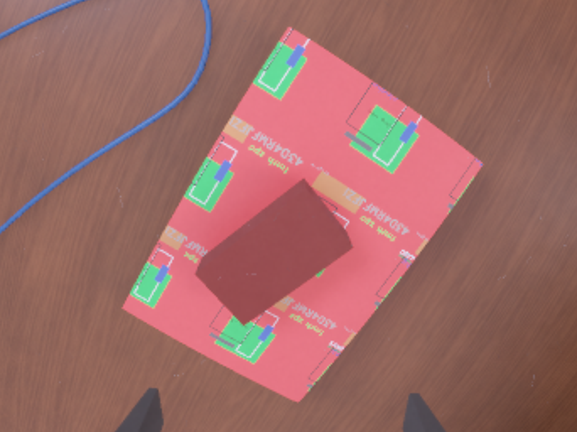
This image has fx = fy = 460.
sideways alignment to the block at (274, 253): Left: 0.6 cm
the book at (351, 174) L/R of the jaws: Right
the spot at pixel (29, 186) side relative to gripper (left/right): Left
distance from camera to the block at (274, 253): 21.9 cm
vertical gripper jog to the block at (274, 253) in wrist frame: Up: 0.3 cm
